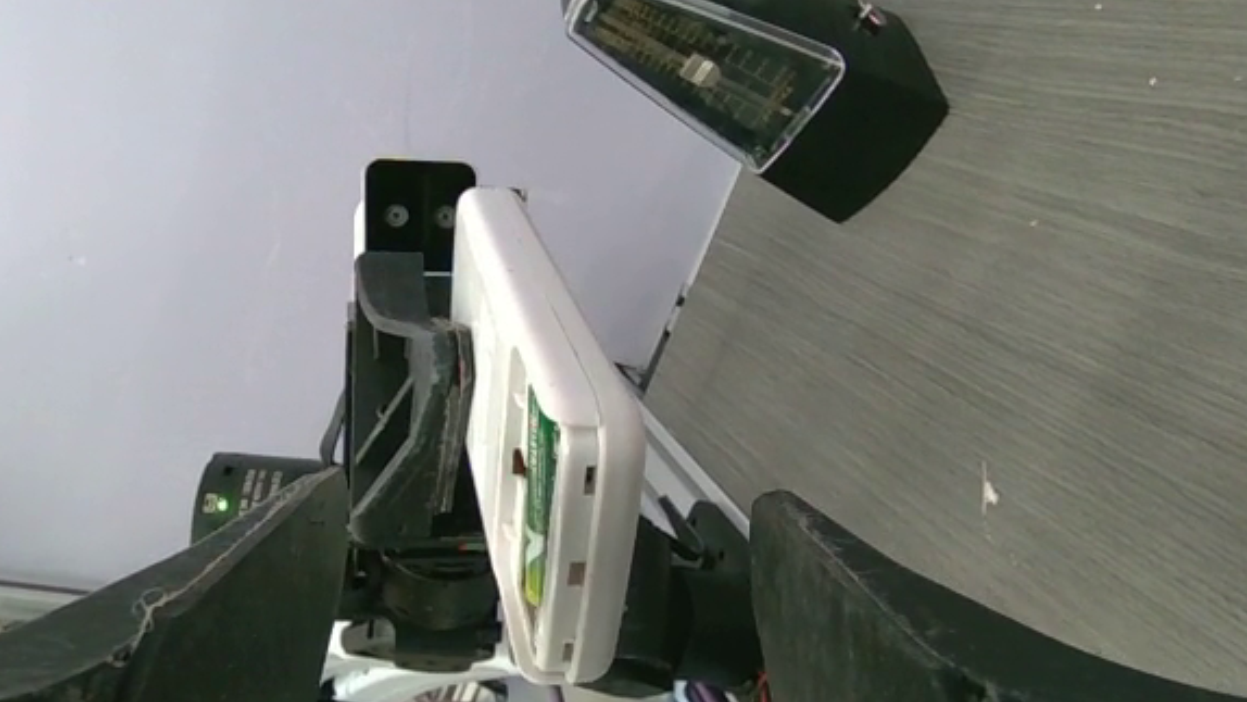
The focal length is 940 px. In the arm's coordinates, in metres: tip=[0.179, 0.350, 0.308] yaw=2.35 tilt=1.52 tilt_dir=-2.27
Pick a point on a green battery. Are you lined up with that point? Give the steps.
Green battery: pixel (542, 431)
Going straight down, the gripper lands at: (544, 502)
Offset right in the image ≈ 0.008 m
Offset up in the image ≈ 0.008 m
Image right, in the arm's axes = (cos(yaw), sin(yaw)) = (cos(2.35), sin(2.35)) = (-0.703, 0.711)
Image up, in the arm's axes = (-sin(yaw), cos(yaw)) = (-0.711, -0.703)
Move = offset right × image right + offset up × image up = 0.008 × (-0.703, 0.711) + 0.008 × (-0.711, -0.703) = (-0.011, 0.000) m
Target = tip + move = (0.179, 0.350) + (-0.011, 0.000) = (0.168, 0.350) m
Length of the move = √((-0.011)² + 0.000²) = 0.011 m
Lined up (within 0.02 m)? 0.011 < 0.02, so yes
